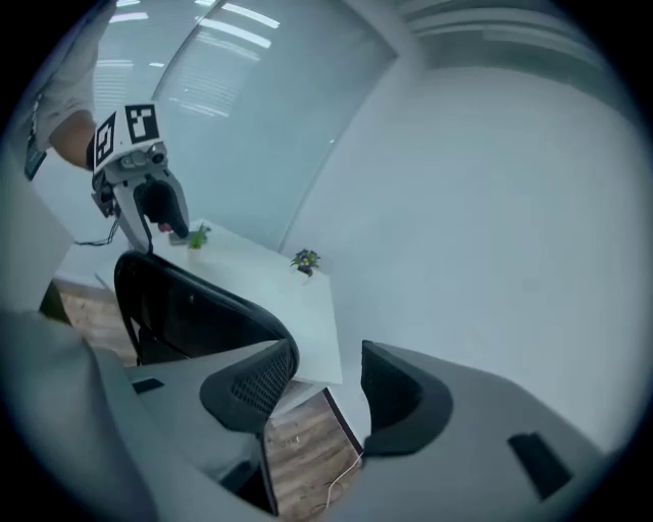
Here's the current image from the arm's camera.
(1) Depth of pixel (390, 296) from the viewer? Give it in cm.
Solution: That's 77.7 centimetres.
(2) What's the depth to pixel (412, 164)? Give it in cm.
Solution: Estimated at 71.9 centimetres.
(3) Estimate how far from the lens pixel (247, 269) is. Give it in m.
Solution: Pixel (247, 269) sits about 0.548 metres away.
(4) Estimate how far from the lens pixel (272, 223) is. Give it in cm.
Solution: Close to 106.0 centimetres.
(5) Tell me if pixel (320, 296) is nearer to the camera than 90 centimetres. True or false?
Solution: True
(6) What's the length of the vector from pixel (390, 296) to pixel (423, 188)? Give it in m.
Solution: 0.607 metres or so.
